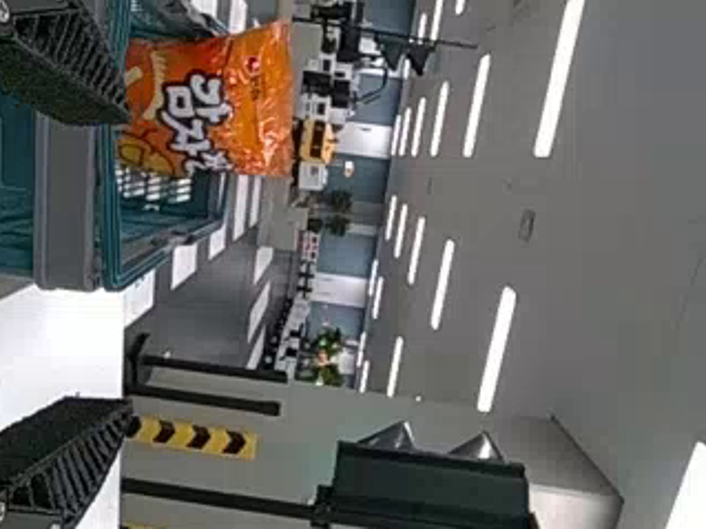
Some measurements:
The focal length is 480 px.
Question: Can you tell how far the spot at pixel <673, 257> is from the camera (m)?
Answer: 2.469m

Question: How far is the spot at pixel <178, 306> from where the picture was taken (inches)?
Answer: 133.2in

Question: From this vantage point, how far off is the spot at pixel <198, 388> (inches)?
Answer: 118.6in

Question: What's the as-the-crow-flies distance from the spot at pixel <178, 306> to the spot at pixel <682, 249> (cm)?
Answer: 302.2cm

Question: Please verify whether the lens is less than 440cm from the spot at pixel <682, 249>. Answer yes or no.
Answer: yes

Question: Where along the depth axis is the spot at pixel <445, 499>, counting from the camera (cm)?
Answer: 178.0cm

